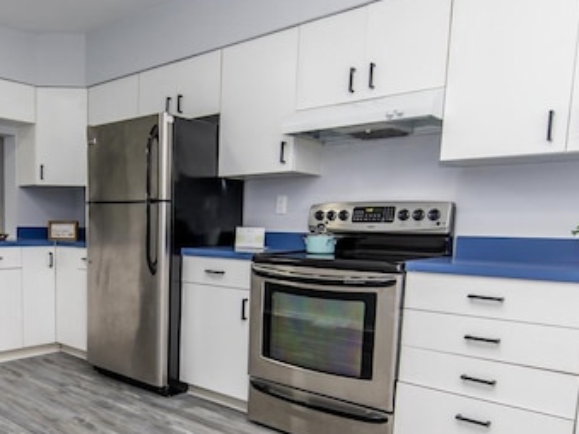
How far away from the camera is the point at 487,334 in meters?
2.04

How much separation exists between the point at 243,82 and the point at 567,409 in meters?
2.23

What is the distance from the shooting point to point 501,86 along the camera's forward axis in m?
2.33

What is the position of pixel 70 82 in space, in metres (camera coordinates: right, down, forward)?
(-1.65, -1.00, 4.01)

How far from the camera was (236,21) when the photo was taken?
10.4 feet

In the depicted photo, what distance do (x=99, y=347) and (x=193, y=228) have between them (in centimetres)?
103

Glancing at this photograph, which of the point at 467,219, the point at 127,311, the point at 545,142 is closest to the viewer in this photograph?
the point at 545,142

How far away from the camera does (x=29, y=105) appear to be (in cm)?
391

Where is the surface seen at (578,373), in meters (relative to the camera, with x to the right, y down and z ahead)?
(0.96, 0.54, 1.87)

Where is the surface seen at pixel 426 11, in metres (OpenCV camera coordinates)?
(0.57, -0.87, 2.53)

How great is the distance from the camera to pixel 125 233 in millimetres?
3148

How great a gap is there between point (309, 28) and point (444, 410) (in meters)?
1.94

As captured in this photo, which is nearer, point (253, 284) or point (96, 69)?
point (253, 284)

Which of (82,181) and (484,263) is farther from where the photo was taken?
(82,181)

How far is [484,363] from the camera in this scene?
2044mm

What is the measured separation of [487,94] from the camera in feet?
7.75

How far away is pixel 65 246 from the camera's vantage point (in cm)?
378

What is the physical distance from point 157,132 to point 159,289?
2.88 feet

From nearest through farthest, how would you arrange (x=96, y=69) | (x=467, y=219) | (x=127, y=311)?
(x=467, y=219) → (x=127, y=311) → (x=96, y=69)

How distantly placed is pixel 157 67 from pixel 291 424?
7.85 feet

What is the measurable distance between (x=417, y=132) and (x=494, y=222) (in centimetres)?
57

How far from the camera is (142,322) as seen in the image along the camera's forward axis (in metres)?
3.04

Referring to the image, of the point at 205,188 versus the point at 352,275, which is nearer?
the point at 352,275
